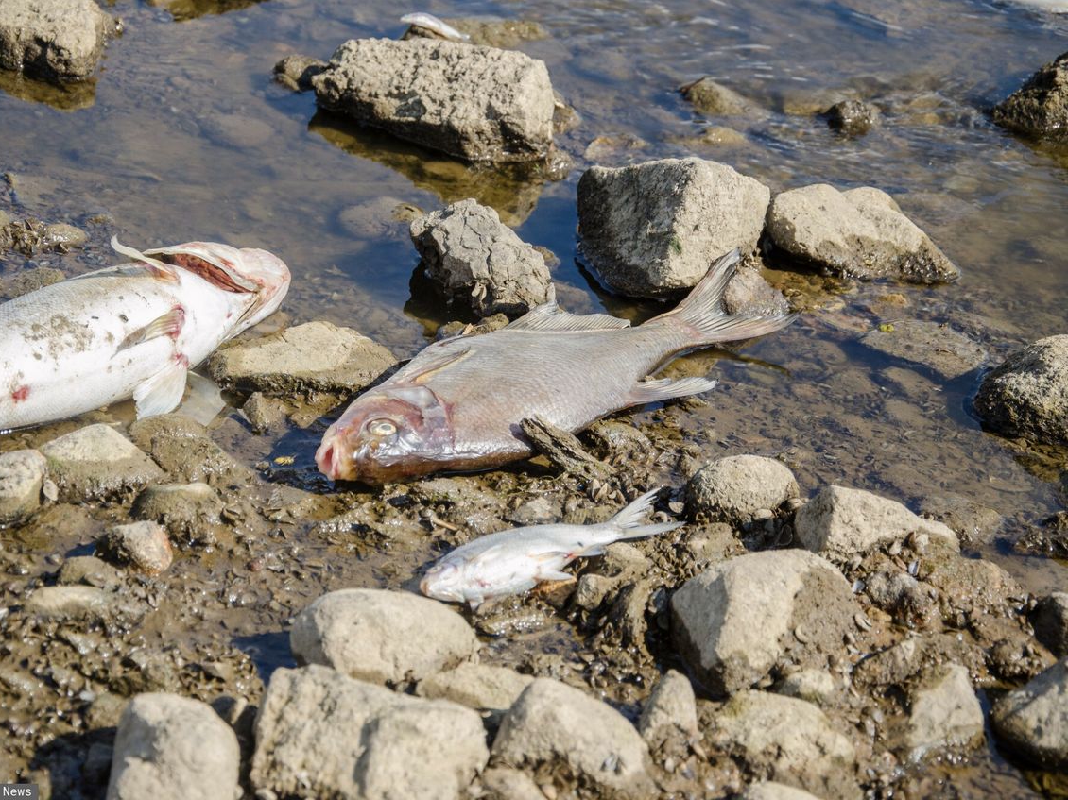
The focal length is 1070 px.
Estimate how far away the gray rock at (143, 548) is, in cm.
530.1
